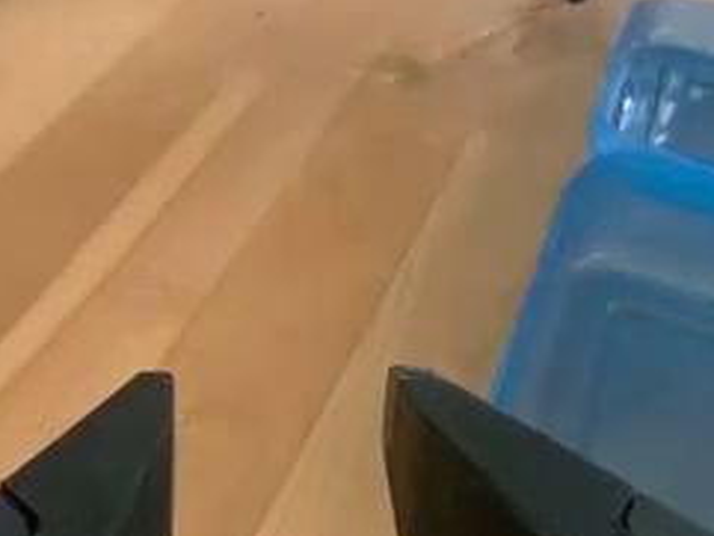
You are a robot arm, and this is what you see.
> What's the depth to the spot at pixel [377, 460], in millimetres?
262 millimetres
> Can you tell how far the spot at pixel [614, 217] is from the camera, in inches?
12.9 inches
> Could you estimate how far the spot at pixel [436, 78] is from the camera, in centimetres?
39.4 centimetres
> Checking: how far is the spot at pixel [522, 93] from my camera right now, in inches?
15.5 inches
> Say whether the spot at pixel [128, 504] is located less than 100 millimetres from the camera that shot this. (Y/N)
Y
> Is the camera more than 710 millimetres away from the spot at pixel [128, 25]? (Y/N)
N
